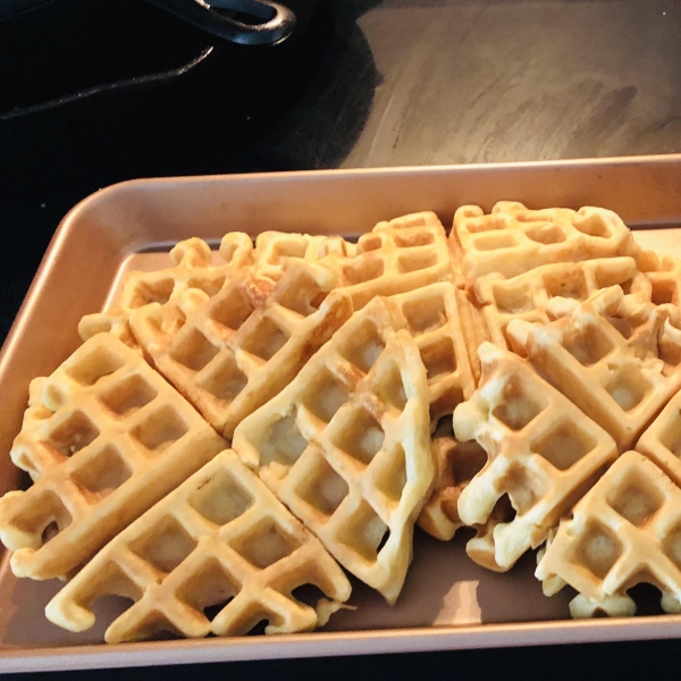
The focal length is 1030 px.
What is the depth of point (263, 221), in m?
0.567
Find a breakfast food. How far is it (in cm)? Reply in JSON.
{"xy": [207, 565], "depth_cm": 42.4}
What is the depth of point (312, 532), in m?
0.429
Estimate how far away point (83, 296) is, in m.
0.549
